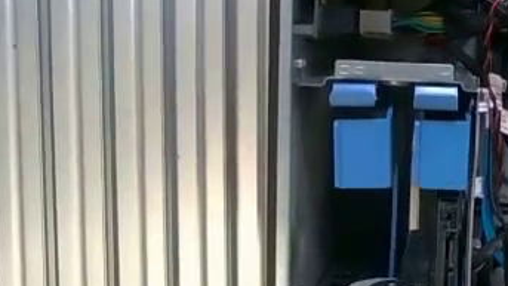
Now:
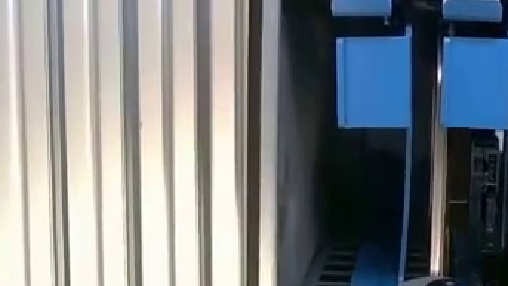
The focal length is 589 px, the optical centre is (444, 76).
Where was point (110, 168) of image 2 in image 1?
[152, 192]
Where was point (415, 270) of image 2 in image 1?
out of view
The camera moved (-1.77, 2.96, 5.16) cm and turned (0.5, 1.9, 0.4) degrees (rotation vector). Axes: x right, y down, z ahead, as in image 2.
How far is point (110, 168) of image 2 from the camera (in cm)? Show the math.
Match in image 1: (152, 192)
Lens distortion: small
Without the rotation = (152, 192) rotated by (-0.5, -1.9, -0.4) degrees = (128, 202)
Shift in y = 202 - 168 = 34 px
Pixels from centre = 202 - 76 = 126 px
Depth = (focal length * move down - pixels from centre * move ahead) / shift = (589 * 2.96 - 126 * 5.16) / 34 = (1743.44 - 650.16) / 34 = 1093.28 / 34 = 32.2 cm
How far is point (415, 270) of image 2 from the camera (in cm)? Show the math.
Match in image 1: out of view, so can't triangulate
Depth by eye ~ 20.8 cm
